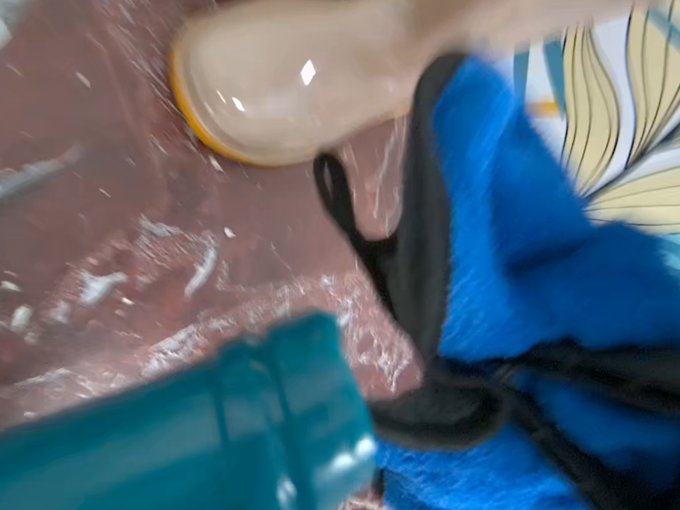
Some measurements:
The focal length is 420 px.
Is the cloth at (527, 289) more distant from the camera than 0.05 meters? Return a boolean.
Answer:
true
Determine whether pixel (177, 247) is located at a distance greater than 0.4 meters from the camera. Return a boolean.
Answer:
false
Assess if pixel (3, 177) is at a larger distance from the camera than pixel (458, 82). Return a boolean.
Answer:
true
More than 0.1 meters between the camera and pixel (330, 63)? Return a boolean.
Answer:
true
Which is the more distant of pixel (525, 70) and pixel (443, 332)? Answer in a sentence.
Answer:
Pixel (525, 70) is further away.
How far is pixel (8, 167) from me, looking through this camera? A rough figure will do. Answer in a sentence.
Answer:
It's roughly 0.17 meters from the lens.
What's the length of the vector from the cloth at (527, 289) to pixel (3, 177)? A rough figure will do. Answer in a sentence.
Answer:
It comes to 0.21 meters.
